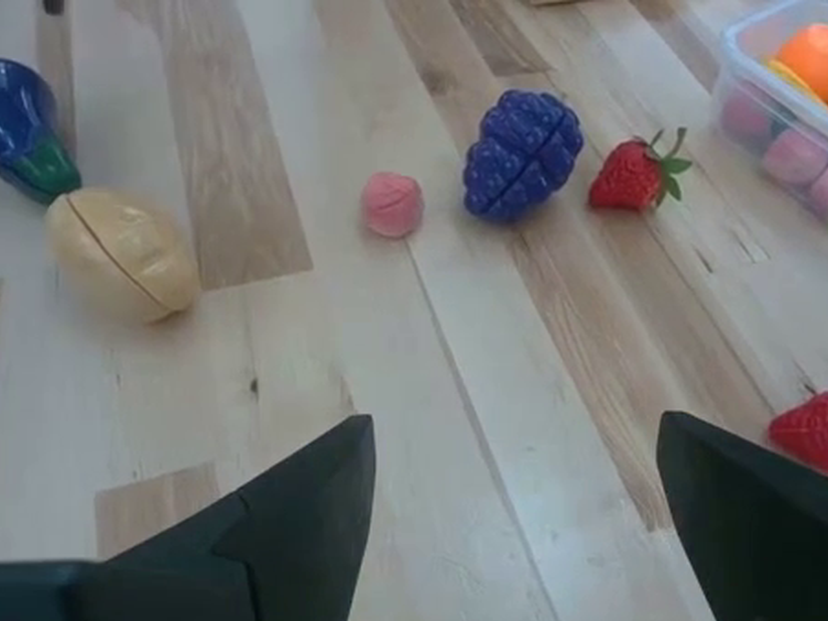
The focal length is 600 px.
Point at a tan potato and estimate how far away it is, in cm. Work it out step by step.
Location: (119, 248)
Edges: (91, 190), (156, 319)
Size in pixels = √((156 - 91)² + (319 - 190)²) = 144 px
Real size ≈ 5.2 cm
Depth = focal length × real size / size in pixels = 600 × 5.2 / 144 = 21.7 cm
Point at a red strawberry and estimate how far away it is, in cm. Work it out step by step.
Location: (636, 182)
Edges: (592, 187), (685, 160)
Size in pixels = √((685 - 592)² + (187 - 160)²) = 97 px
Real size ≈ 4.5 cm
Depth = focal length × real size / size in pixels = 600 × 4.5 / 97 = 27.8 cm
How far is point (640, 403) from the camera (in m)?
0.243
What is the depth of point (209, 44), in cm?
33.2
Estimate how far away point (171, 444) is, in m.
0.209
